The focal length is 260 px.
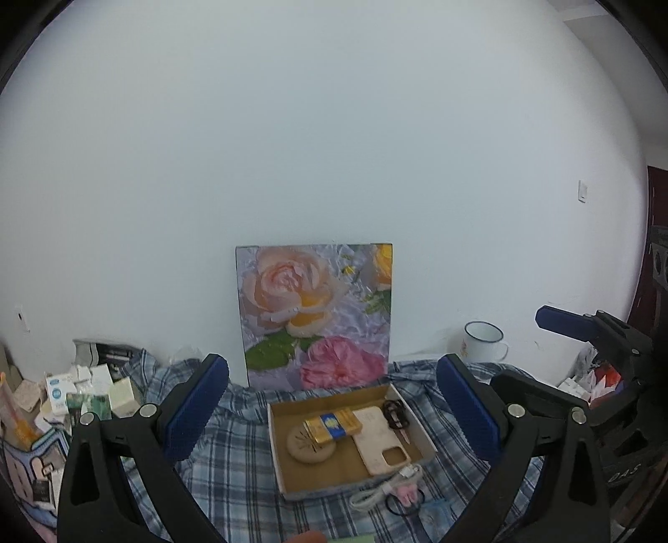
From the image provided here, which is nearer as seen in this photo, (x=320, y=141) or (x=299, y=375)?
(x=320, y=141)

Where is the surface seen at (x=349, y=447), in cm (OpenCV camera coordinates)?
(2.5, 27.4, 35.7)

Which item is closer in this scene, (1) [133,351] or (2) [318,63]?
(2) [318,63]

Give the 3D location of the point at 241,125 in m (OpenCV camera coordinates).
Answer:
(-0.168, -0.282, 0.382)

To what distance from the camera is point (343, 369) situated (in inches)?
19.63

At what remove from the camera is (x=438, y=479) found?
0.278m

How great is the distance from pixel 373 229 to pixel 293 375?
0.331m

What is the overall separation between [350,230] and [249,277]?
211mm

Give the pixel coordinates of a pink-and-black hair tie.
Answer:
(407,499)

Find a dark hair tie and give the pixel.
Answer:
(395, 412)

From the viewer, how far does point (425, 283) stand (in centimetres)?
56.1

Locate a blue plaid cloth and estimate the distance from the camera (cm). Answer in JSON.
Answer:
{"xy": [234, 451], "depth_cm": 32.7}

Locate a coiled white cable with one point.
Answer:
[386,487]

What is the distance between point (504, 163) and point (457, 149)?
0.176 m

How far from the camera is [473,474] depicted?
0.274 m

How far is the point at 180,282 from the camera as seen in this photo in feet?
1.445

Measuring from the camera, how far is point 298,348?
0.480 metres

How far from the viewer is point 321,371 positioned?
49.3 centimetres

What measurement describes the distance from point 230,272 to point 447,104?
0.598m

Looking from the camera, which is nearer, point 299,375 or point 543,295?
point 299,375

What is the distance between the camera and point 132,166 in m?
0.348

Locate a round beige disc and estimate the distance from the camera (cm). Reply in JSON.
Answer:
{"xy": [309, 448], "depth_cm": 34.1}

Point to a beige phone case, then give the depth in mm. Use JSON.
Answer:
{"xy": [378, 439], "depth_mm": 364}
